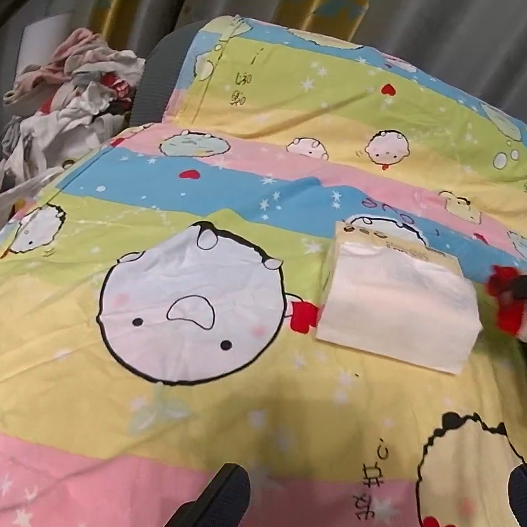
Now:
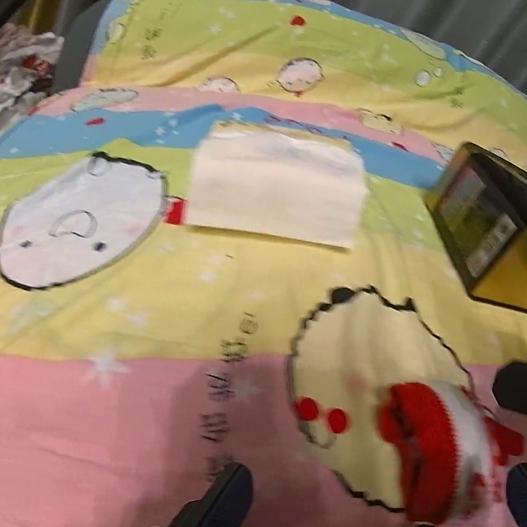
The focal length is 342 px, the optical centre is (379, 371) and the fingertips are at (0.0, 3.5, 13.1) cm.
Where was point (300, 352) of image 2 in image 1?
[423, 477]
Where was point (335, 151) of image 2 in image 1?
[452, 278]
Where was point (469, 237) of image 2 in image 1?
out of view
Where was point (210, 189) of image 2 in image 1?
[346, 313]
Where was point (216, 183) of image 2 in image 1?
[352, 307]
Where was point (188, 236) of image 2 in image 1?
[315, 349]
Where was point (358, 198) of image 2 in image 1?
[474, 333]
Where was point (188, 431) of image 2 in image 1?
out of view
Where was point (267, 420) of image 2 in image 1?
out of view
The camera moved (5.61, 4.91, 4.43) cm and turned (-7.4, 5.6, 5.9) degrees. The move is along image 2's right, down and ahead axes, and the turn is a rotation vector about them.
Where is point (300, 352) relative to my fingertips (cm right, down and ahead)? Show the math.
Match in image 1: (423, 477)
Lens distortion: small
Without the rotation = (423, 477) rotated by (7.4, -5.6, -5.9) degrees = (397, 426)
Shift in x = 397 - 300 = 97 px
Pixels from centre = 397 - 379 = 18 px
Depth = (focal length · move right - pixels from centre · move ahead) / shift = (342 · 5.61 - 18 · 4.43) / 97 = (1918.62 - 79.74) / 97 = 1838.88 / 97 = 19.0 cm
Right of the camera = (x - centre x) · depth / focal length = (300 - 379) · 19.0 / 342 = -4.4 cm
Down from the camera = (y - centre y) · depth / focal length = (352 - 371) · 19.0 / 342 = -1.1 cm
Offset = (right, down, depth) - fingertips = (-4.4, -1.1, 19.0) - (0.0, 3.5, 13.1) = (-4.4, -4.6, 5.9) cm
Between the fingers? no
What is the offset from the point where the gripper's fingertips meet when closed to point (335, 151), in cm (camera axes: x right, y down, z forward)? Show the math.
Match in image 1: (452, 278)
Lens distortion: too large to triangulate
Depth ≈ 21.1 cm
Right of the camera ≈ -3.2 cm
Down from the camera ≈ -16.0 cm
Offset = (right, down, depth) - fingertips = (-3.2, -16.0, 21.1) - (0.0, 3.5, 13.1) = (-3.2, -19.5, 8.0) cm
Between the fingers? no
